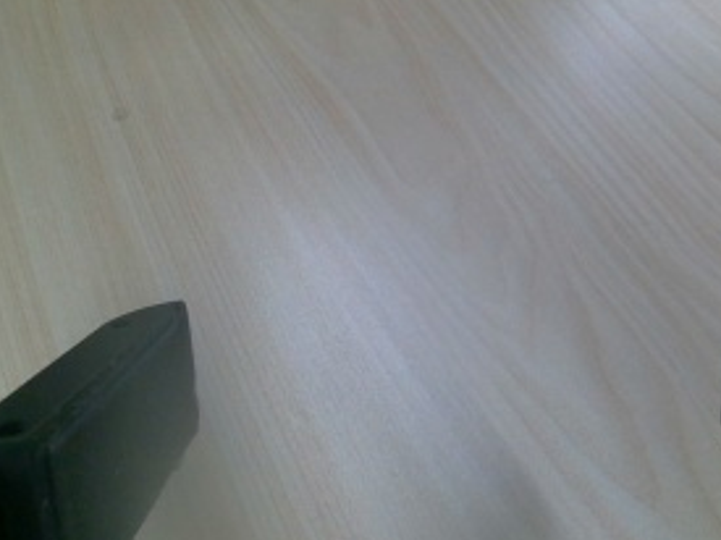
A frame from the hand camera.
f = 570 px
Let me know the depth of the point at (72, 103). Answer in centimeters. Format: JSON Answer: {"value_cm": 22.5}
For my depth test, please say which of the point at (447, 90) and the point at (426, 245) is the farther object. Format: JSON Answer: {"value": "point at (447, 90)"}
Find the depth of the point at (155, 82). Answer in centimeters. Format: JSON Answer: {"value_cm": 23.1}
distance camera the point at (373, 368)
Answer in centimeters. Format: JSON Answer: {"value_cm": 17.1}
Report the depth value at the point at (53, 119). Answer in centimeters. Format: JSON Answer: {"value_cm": 22.1}
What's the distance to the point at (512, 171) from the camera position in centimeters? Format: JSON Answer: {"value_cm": 20.7}
